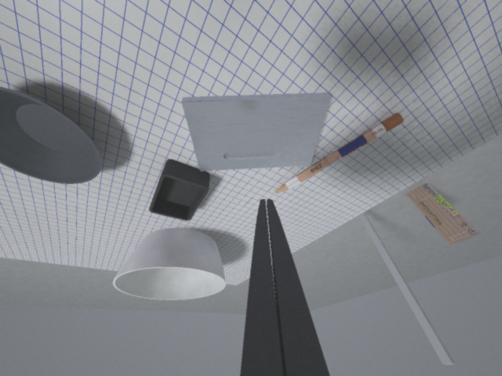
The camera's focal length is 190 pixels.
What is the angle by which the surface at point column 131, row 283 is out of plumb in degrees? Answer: 12°
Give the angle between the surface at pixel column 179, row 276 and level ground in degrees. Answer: 73°
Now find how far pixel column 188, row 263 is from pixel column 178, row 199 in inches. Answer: 3.3 inches
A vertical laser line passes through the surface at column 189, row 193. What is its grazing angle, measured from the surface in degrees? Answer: 90°
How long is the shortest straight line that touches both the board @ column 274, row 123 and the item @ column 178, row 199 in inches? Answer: 0.2 inches
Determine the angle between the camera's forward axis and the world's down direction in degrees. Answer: 47°
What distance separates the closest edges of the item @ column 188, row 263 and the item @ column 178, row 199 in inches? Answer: 1.9 inches
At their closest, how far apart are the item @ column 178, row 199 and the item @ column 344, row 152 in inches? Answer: 3.1 inches
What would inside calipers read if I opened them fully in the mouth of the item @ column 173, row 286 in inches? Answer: 6.1 inches
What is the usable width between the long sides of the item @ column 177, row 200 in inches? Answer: 1.6 inches
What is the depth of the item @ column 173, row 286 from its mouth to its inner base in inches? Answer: 2.4 inches
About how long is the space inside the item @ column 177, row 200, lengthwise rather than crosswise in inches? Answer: 2.4 inches
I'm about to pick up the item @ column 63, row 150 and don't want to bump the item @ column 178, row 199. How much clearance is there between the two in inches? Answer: 1.8 inches
